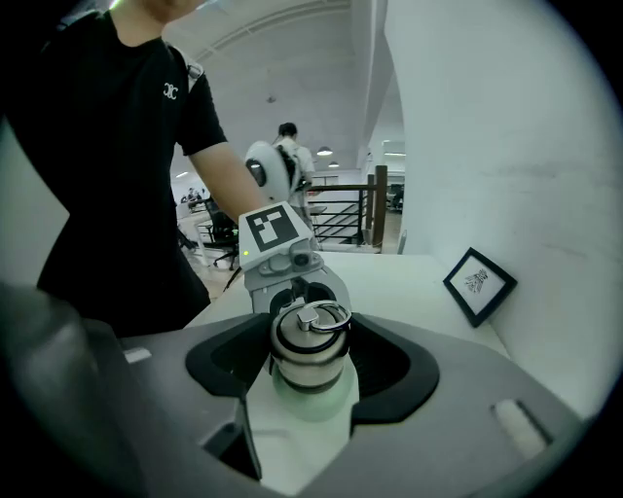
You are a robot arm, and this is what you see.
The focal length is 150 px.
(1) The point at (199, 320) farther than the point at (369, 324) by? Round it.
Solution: 18 centimetres.
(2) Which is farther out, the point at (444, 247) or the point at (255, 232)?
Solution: The point at (444, 247).
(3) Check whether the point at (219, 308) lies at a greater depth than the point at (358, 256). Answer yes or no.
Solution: No.
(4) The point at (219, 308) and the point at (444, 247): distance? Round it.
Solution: 65 centimetres.
